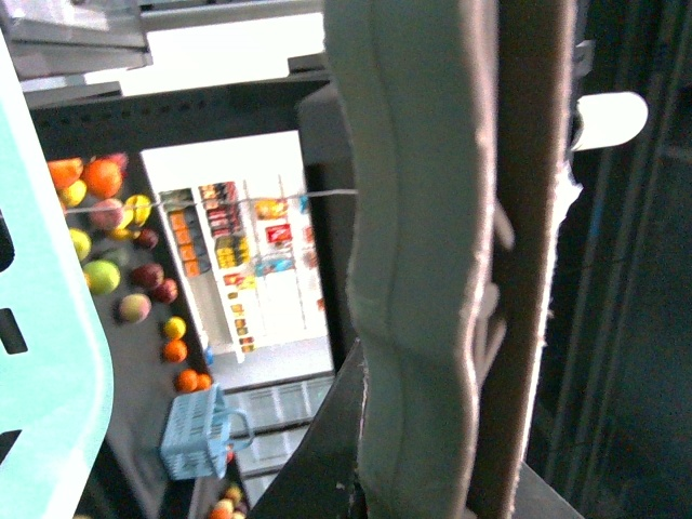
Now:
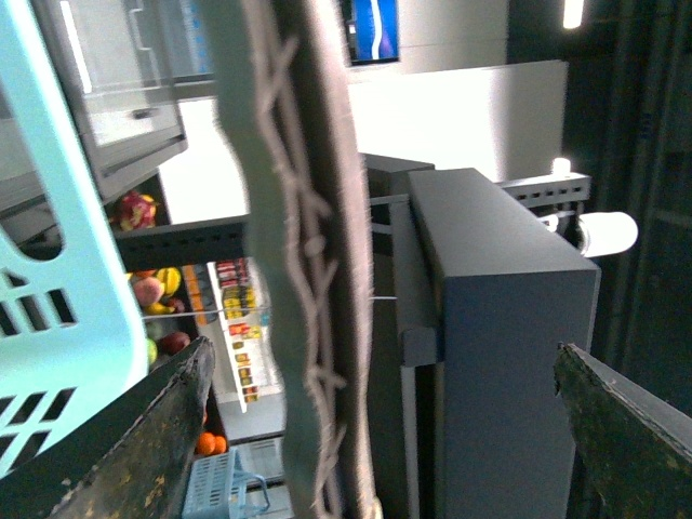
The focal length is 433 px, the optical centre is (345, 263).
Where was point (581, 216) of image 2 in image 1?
[581, 98]
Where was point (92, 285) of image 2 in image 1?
out of view
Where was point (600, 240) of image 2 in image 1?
[601, 127]
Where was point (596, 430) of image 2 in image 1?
on the gripper
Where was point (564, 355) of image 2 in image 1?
on the gripper
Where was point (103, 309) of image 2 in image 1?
out of view
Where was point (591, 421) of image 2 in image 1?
on the gripper
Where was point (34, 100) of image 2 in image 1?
out of view
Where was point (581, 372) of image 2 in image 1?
on the gripper
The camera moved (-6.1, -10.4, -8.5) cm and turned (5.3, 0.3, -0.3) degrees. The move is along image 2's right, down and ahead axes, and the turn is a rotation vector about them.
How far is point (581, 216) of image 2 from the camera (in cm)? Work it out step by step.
Match in image 1: (581, 98)
Lens distortion: small
Without the rotation = (581, 98) rotated by (-5.3, -0.3, 0.3) degrees = (572, 144)
Parallax in y = 144 - 216 = -72 px
Pixels from centre = 144 - 263 = -119 px
Depth = (focal length * move down - pixels from centre * move ahead) / parallax = (433 * (-10.4) - (-119) * (-8.5)) / (-72) = (-4503.2 - 1011.5) / (-72) = -5514.7 / (-72) = 76.6 cm
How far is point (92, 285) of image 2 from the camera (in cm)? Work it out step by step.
Match in image 1: out of view, so can't triangulate
Depth ≈ 23.8 cm
